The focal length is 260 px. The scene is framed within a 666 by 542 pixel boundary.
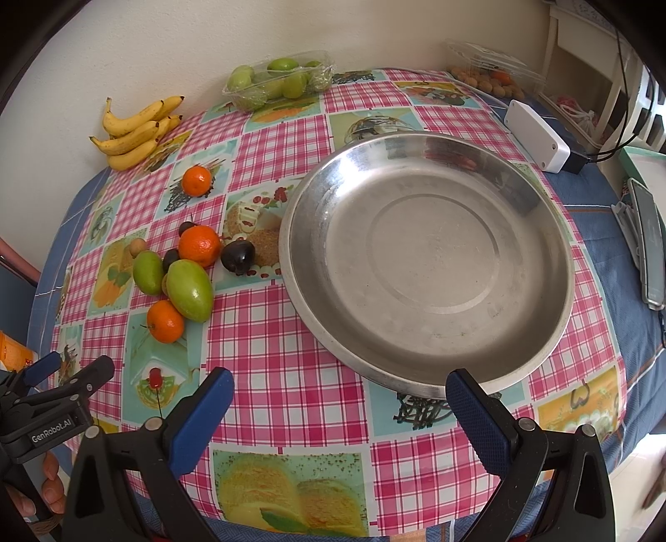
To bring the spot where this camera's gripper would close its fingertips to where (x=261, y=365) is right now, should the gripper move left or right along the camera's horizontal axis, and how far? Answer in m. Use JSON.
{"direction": "left", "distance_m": 0.058}

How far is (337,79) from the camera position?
35.3cm

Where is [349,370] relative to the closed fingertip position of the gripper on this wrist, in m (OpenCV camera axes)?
(0.007, 0.016, 0.041)

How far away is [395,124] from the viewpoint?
26.7 centimetres

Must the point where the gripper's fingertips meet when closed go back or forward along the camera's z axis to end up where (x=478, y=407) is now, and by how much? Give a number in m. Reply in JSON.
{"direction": "back", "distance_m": 0.056}

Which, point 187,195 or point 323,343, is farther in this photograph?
point 187,195

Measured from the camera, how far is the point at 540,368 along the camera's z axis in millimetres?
144

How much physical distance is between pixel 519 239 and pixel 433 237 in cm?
8.4

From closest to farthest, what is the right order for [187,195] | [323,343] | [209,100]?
1. [323,343]
2. [187,195]
3. [209,100]

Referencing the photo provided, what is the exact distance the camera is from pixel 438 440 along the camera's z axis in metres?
0.140

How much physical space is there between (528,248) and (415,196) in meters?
0.116

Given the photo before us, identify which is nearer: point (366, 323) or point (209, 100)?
point (366, 323)

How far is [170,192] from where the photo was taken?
0.285 m

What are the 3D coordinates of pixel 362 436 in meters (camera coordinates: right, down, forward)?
(0.017, 0.094, 0.150)

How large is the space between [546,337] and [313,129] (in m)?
0.333

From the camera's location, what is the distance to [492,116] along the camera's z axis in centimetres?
26.4

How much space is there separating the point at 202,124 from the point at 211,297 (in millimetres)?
399

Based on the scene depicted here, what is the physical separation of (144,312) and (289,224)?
0.609 feet

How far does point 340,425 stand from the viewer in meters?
0.155

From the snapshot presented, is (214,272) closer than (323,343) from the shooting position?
No

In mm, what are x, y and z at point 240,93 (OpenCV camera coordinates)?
(-152, -313, 288)

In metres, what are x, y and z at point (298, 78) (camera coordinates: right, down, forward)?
(-0.062, -0.337, 0.292)

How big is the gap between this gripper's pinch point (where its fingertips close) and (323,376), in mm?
47

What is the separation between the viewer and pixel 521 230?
18.5 cm

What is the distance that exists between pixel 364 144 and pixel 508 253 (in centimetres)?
16.2

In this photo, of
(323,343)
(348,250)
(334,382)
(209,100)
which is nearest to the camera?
(323,343)

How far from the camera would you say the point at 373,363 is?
0.142 metres
